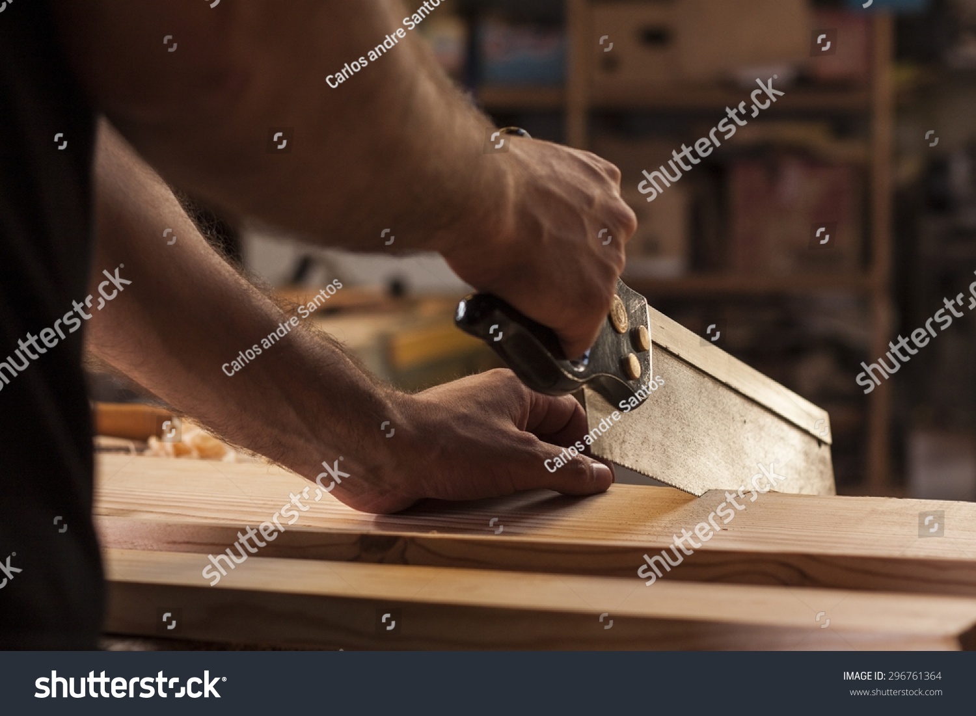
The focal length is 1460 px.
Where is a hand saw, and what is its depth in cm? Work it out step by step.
Location: (651, 411)
Edge pixels: (458, 308), (833, 481)
Span in pixels = √((833 - 458)² + (481 - 308)²) = 413 px
True span ≈ 29.6 cm
Depth = focal length × true span / span in pixels = 1460 × 29.6 / 413 = 104.6 cm
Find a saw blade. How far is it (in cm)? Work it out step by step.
Location: (706, 435)
Edge pixels: (585, 406), (829, 466)
Span in pixels = √((829 - 585)² + (466 - 406)²) = 251 px
True span ≈ 18.8 cm
Depth = focal length × true span / span in pixels = 1460 × 18.8 / 251 = 109.4 cm
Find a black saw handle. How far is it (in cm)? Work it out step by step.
Location: (548, 355)
Edge pixels: (456, 324), (649, 365)
Span in pixels = √((649 - 456)² + (365 - 324)²) = 197 px
True span ≈ 12.9 cm
Depth = focal length × true span / span in pixels = 1460 × 12.9 / 197 = 95.6 cm
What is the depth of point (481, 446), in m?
1.06
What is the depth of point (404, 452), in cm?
104.3
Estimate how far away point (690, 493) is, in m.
1.06
